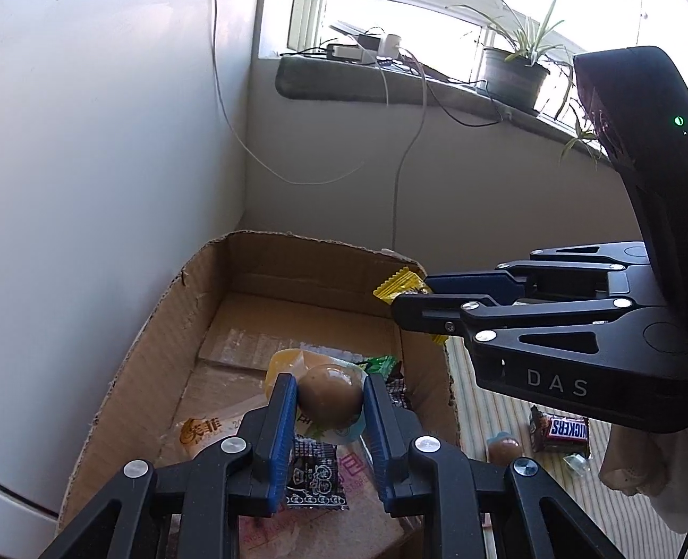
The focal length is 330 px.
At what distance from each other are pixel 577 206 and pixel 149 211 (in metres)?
0.808

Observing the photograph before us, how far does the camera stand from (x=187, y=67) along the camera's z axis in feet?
0.857

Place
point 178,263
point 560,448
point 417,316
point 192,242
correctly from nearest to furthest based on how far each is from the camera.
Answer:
1. point 417,316
2. point 560,448
3. point 178,263
4. point 192,242

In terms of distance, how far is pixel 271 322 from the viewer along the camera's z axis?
254 millimetres

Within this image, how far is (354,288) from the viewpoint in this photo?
26.9cm

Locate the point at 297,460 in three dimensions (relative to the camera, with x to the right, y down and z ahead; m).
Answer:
(-0.021, 0.082, 0.131)

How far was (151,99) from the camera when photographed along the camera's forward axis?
0.215 meters

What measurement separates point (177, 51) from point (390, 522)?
15.58 inches

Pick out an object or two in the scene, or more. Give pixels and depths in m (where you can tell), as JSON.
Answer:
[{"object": "small black printed packet", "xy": [317, 477], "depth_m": 0.127}, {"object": "white wall", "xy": [70, 158], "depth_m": 0.138}, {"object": "green wrapper", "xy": [382, 365]}, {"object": "open cardboard box", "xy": [134, 371], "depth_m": 0.144}]

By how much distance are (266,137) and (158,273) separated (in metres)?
0.361

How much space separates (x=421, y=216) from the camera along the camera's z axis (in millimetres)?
636

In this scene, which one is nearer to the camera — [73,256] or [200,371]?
[73,256]

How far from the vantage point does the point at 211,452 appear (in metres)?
0.069

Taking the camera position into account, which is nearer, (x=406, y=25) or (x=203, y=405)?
(x=203, y=405)

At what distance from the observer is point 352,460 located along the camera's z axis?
143mm

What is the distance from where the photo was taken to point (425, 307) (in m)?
0.145

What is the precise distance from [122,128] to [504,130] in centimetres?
60.3

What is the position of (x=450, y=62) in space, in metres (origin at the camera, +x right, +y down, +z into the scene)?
(0.433, -0.876, 1.056)
